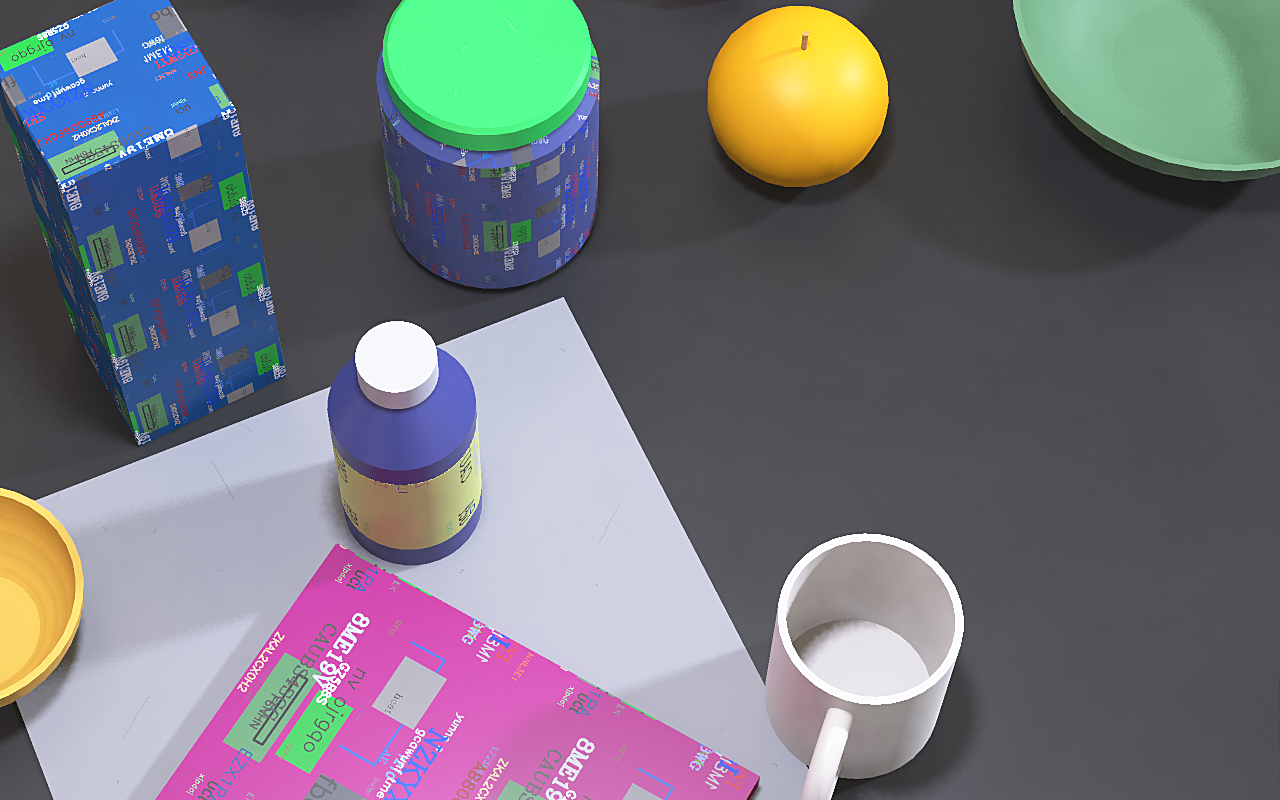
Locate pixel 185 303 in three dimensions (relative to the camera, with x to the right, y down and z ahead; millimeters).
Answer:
(-175, -37, 1045)

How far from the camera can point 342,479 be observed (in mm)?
1055

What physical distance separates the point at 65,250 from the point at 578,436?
0.741ft

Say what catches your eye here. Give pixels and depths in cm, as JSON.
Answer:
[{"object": "mug", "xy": [861, 646], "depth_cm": 107.5}, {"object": "bottle", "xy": [406, 446], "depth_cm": 101.3}]

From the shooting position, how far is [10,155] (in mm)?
1182

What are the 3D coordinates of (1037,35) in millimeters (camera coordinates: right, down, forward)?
(175, -160, 1194)

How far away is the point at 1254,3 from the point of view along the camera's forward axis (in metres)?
1.229

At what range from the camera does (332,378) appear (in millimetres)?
1133

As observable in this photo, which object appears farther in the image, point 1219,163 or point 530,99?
point 1219,163

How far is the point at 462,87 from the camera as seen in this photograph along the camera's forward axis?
3.480 ft

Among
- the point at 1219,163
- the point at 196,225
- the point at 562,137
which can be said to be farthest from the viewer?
the point at 1219,163

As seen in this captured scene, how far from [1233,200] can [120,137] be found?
49.8 centimetres

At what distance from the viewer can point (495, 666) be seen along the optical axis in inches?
41.75

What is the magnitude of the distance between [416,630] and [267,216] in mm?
211

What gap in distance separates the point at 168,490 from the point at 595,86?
239 mm

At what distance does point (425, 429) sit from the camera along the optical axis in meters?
1.012

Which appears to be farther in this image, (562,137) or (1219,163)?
(1219,163)

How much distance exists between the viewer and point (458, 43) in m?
1.071
